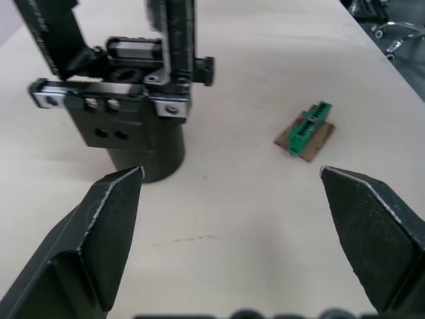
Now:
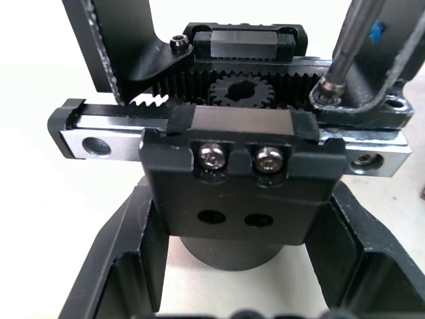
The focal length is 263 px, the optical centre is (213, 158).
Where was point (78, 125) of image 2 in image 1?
[42, 90]
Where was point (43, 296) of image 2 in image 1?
[29, 198]
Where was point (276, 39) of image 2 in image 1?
[152, 47]
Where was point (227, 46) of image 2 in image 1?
[125, 51]
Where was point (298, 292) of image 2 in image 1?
[179, 194]
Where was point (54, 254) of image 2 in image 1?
[35, 178]
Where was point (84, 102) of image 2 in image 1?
[46, 79]
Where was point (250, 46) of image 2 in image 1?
[136, 51]
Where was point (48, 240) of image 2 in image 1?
[32, 171]
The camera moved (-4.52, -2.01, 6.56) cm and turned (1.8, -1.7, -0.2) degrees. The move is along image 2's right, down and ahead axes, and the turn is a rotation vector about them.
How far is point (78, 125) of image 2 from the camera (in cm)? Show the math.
In image 1: (42, 90)
Lens distortion: small
With the camera's turn undone = (42, 90) rotated by (-1.8, 1.7, 0.2) degrees = (54, 99)
Parallax in y = 99 − 125 = -26 px
Pixels from centre = 99 − 158 = -59 px
Depth = (focal length × move down − pixels from centre × move ahead) ÷ parallax = (263 × (-2.01) − (-59) × 6.56) ÷ (-26) = (-528.63 − (-387.04)) ÷ (-26) = -141.59 ÷ (-26) = 5.4 cm
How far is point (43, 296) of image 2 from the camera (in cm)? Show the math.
In image 1: (29, 198)
Lens distortion: small
With the camera's turn undone = (29, 198) rotated by (-1.8, 1.7, 0.2) degrees = (39, 205)
Parallax in y = 205 − 296 = -91 px
Pixels from centre = 205 − 158 = 47 px
Depth = (focal length × move down − pixels from centre × move ahead) ÷ parallax = (263 × (-2.01) − 47 × 6.56) ÷ (-91) = (-528.63 − 308.32) ÷ (-91) = -836.95 ÷ (-91) = 9.2 cm
